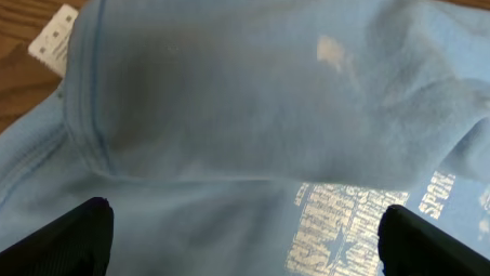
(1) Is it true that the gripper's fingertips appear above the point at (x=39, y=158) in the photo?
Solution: no
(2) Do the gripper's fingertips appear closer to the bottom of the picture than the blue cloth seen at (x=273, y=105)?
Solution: yes
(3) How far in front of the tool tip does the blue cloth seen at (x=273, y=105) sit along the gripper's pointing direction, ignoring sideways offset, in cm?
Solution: 6.3 cm
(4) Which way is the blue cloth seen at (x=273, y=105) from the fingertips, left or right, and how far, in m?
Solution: right: 0.011 m
